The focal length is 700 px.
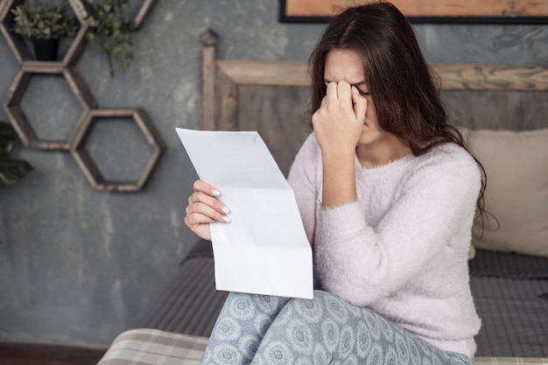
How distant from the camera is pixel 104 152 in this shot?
2.59 metres

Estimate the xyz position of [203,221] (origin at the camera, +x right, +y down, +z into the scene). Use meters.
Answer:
(-0.12, 0.07, 1.20)

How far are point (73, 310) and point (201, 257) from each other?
0.87 m

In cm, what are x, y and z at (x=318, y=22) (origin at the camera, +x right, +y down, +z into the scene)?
(15, -53, 234)

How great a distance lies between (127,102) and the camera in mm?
2516

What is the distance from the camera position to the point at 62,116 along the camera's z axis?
8.48 feet

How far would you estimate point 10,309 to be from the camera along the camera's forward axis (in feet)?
9.18

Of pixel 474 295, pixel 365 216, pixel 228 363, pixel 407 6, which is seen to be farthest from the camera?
pixel 407 6

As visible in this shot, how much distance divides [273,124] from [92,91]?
68 cm

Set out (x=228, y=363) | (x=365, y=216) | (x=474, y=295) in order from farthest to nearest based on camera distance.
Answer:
(x=474, y=295)
(x=365, y=216)
(x=228, y=363)

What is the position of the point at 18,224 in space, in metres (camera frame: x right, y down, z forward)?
(-0.98, 0.16, 2.71)

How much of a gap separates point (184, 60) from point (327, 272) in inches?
57.6

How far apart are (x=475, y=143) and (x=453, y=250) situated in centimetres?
90

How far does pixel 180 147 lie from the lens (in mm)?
2529

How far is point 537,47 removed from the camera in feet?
7.30

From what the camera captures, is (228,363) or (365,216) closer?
(228,363)

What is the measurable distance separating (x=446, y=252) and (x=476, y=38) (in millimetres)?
1209

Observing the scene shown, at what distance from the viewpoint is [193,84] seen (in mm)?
2479

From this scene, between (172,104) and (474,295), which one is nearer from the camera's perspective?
(474,295)

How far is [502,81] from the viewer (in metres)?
2.23

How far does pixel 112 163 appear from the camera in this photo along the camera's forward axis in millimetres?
2594

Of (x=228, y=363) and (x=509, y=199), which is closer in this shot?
(x=228, y=363)

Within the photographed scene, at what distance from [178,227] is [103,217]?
29 cm
